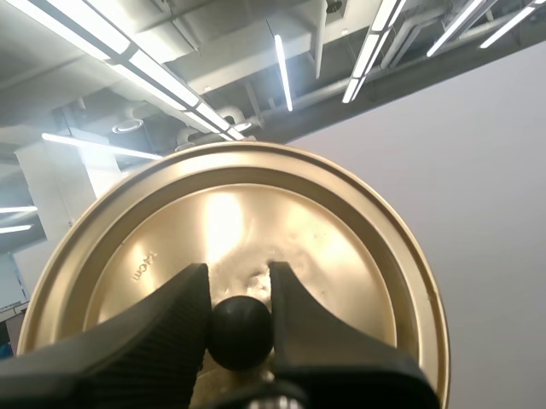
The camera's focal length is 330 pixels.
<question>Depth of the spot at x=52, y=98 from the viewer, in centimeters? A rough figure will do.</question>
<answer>Approx. 248 cm</answer>
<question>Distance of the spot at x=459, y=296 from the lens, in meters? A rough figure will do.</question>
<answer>Approx. 0.50 m</answer>
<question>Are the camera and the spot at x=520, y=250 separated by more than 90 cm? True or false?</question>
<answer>False</answer>
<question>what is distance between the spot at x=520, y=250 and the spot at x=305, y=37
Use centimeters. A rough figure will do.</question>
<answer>Approx. 403 cm</answer>
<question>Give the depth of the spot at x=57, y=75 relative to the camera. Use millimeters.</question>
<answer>Approx. 2214 mm</answer>
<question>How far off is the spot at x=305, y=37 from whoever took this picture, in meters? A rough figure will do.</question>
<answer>Approx. 3.95 m</answer>
